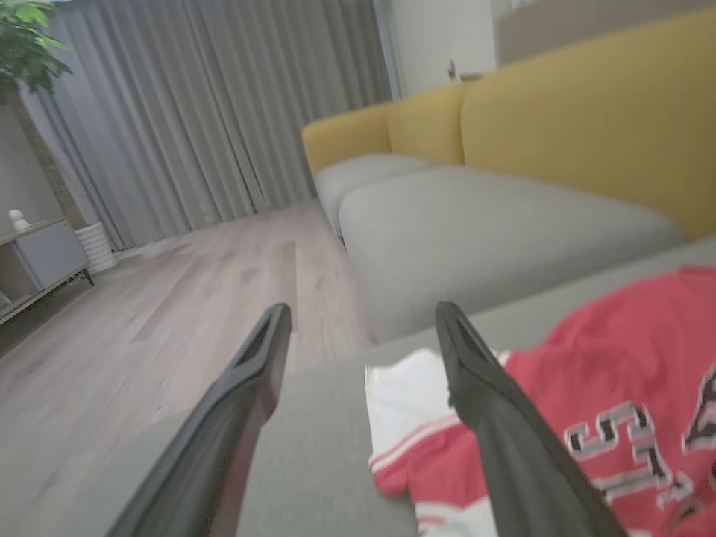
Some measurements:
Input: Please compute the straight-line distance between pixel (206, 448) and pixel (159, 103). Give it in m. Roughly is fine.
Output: Approximately 3.8 m
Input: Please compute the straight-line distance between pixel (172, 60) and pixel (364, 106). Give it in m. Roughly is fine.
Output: Approximately 1.7 m
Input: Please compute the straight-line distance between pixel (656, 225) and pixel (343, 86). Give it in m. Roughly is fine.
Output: Approximately 3.2 m
